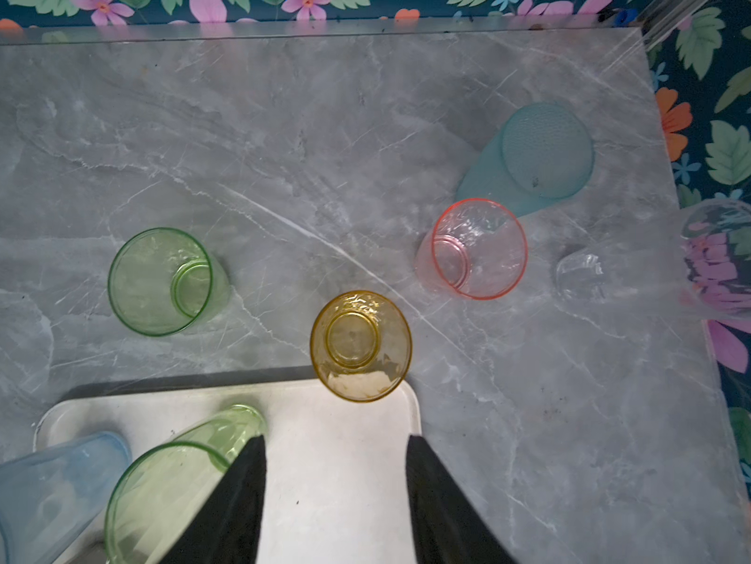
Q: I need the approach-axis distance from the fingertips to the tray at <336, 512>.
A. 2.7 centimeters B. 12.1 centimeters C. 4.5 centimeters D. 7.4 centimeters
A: B.
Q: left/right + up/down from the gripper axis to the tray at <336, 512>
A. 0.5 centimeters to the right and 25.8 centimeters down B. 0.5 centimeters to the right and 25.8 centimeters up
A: A.
